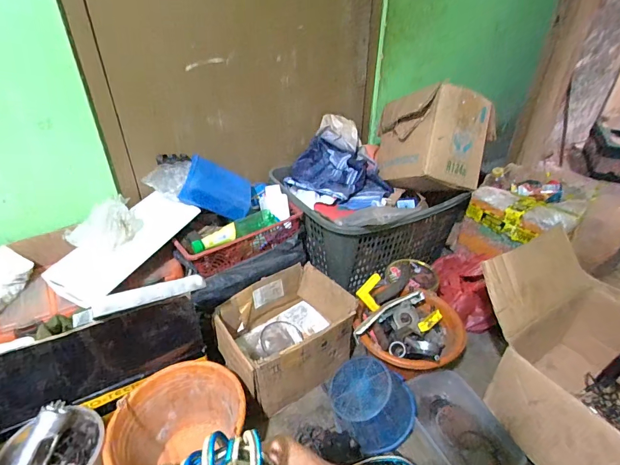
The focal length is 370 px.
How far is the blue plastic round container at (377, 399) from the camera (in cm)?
82.0
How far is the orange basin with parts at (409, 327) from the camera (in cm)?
91.2
